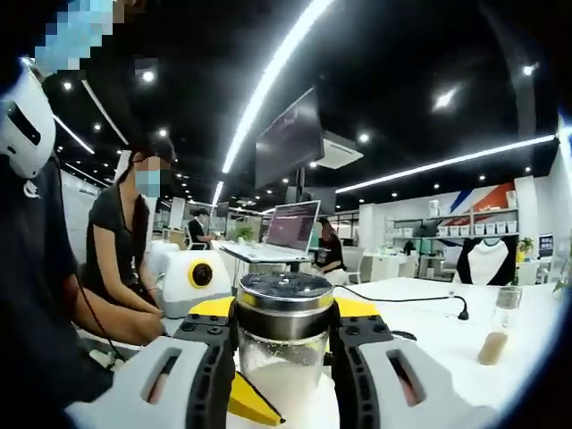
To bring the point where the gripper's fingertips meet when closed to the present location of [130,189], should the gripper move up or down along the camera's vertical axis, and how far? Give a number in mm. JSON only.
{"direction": "up", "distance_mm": 145}

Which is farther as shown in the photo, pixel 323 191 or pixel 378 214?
pixel 378 214

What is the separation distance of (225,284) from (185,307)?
5.0 cm

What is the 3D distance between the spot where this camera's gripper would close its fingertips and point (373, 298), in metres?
0.599

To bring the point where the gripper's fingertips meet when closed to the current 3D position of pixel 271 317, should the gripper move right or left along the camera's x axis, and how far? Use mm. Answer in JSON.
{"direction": "left", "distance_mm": 18}

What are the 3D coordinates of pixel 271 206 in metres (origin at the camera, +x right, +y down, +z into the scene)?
(-0.410, -0.276, 6.017)

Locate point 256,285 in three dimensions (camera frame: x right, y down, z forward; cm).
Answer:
(-1.5, 3.8, 9.7)

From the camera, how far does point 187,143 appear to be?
3957 mm

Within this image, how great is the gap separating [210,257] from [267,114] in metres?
3.256

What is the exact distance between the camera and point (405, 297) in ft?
1.838

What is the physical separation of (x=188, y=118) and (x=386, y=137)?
3809 millimetres

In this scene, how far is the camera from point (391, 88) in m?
1.824

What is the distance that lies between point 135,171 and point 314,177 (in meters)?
4.910

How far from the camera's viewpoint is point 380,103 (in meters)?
2.171

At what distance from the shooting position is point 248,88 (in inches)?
90.72

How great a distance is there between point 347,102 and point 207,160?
3.941 meters

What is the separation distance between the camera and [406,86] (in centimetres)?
167.6

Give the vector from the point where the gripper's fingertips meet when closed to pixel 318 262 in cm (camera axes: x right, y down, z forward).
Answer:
(42.3, 54.5, 217.6)

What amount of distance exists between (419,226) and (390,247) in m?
2.040

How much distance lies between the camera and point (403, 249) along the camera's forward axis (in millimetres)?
4598

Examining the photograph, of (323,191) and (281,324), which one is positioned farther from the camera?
(323,191)

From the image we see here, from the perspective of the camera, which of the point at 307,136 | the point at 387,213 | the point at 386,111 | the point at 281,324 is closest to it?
the point at 281,324

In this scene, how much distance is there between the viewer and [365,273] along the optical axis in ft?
10.917

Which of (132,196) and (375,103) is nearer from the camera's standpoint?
(132,196)

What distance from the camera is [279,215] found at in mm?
1014

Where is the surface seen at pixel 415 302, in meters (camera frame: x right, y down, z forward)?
(0.449, 0.301, 0.480)

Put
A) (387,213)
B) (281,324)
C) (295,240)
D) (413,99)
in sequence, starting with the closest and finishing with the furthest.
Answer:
(281,324) → (295,240) → (413,99) → (387,213)
